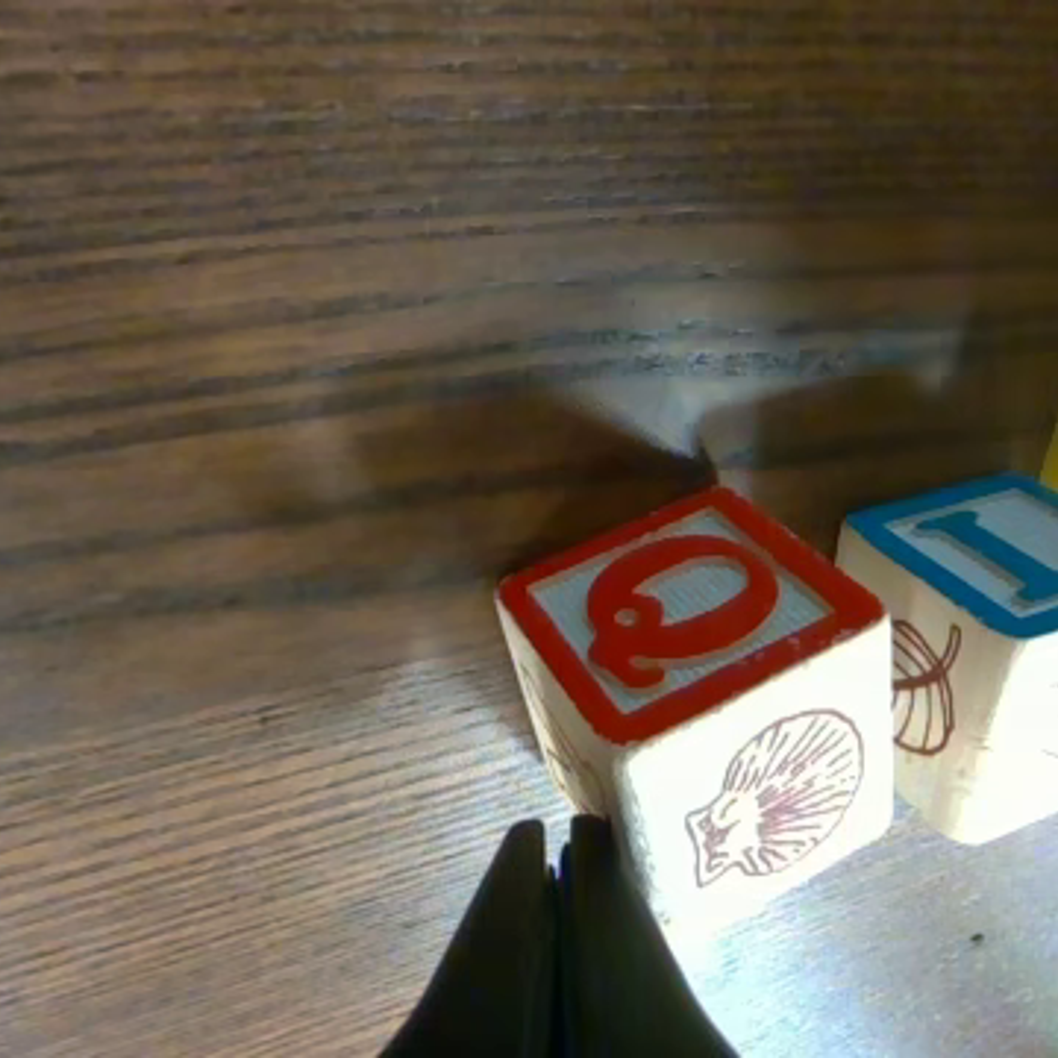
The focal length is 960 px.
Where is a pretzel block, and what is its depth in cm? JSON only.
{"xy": [697, 642], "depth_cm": 9.0}
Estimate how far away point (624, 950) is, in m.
0.068
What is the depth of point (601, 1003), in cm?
6.2
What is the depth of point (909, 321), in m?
0.112
